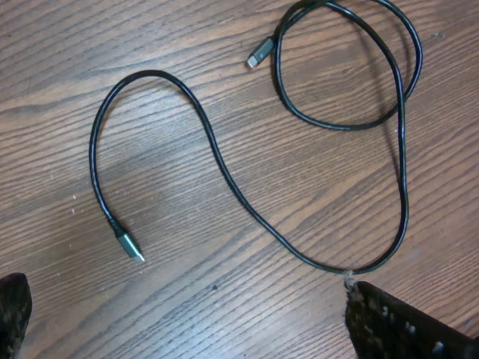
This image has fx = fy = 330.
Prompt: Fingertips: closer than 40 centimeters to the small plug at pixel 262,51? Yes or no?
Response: yes

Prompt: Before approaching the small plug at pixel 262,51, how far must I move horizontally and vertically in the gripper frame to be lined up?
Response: right by 5.7 centimeters and up by 5.0 centimeters

